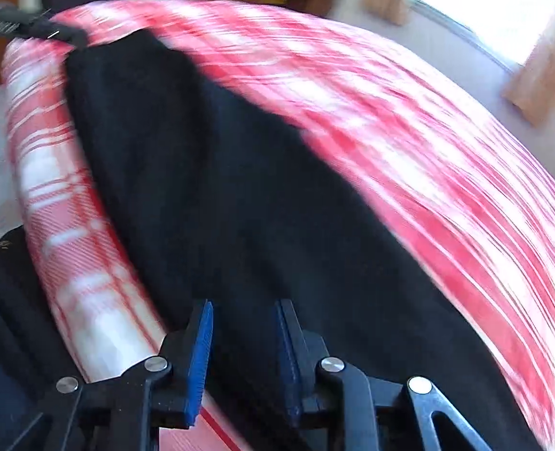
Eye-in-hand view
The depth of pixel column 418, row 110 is 48.5cm.
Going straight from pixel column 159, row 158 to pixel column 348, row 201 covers 13.9cm.
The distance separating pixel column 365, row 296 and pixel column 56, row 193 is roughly 22.6cm.
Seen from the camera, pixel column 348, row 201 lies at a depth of 20.5cm.
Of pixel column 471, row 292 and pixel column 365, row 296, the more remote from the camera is pixel column 471, row 292.
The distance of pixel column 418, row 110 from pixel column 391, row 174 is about 29.4cm.
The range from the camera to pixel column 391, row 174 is 29.2cm.
